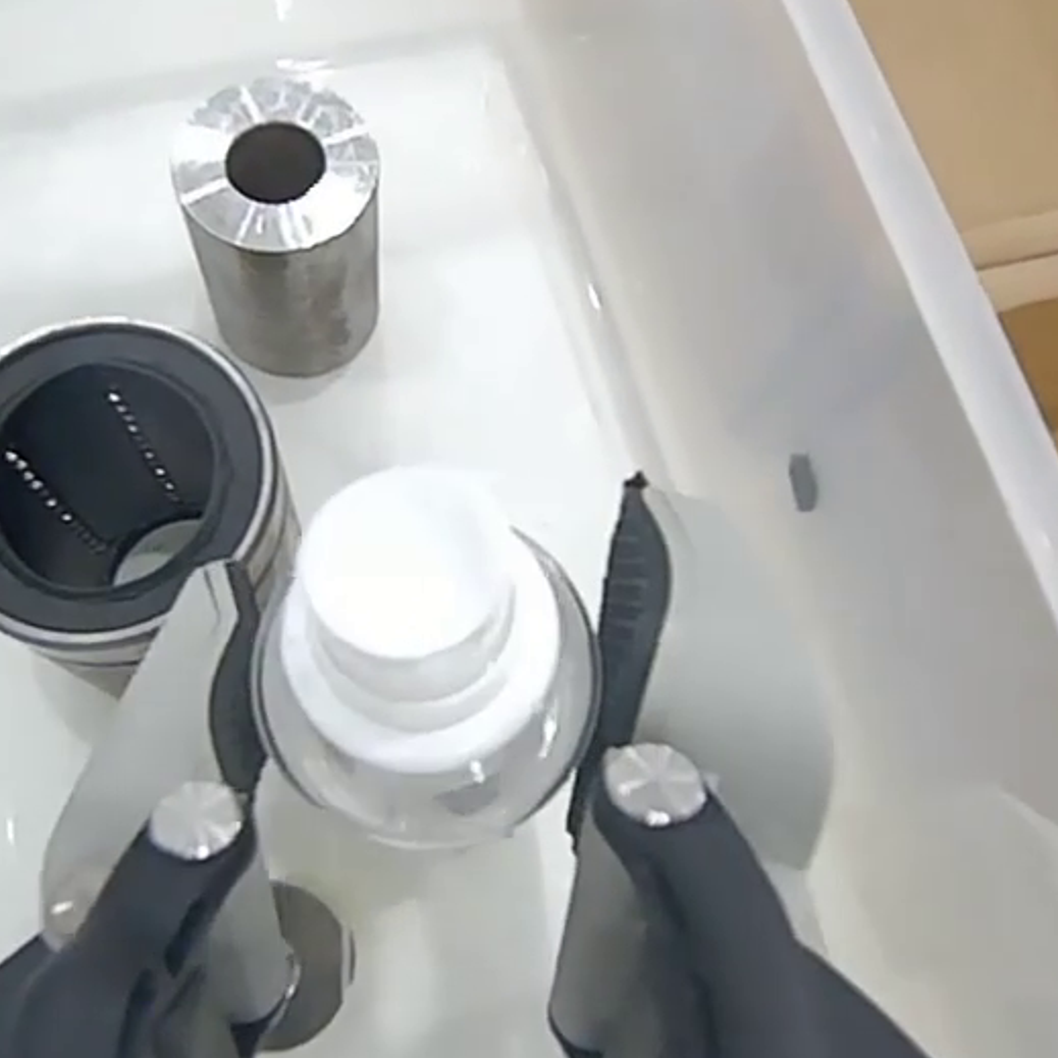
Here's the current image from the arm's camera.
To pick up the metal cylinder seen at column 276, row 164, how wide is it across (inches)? About 1.3 inches
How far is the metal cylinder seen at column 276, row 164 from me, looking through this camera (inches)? About 7.2 inches
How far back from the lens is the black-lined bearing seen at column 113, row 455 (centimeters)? About 16.8 centimeters
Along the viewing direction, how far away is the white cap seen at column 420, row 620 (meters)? About 0.088 meters
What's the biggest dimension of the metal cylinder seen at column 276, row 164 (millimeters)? About 59 millimeters
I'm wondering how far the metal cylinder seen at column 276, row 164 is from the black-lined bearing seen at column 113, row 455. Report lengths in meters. About 0.063 meters
